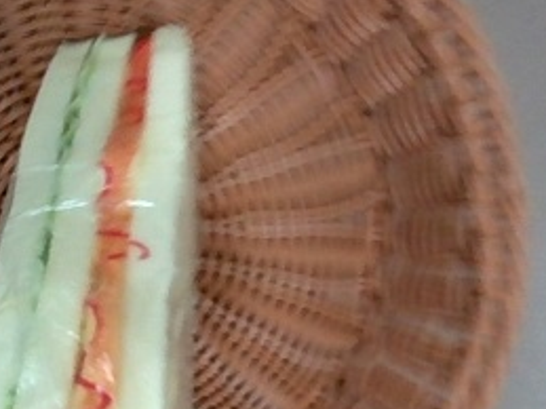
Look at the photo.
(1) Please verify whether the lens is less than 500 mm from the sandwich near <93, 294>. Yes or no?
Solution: Yes
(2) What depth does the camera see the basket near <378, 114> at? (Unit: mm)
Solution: 288 mm
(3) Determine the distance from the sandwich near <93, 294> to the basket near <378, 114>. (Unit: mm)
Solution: 118 mm
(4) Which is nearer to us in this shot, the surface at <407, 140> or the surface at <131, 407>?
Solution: The surface at <131, 407>
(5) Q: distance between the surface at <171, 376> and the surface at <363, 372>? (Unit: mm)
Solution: 88 mm
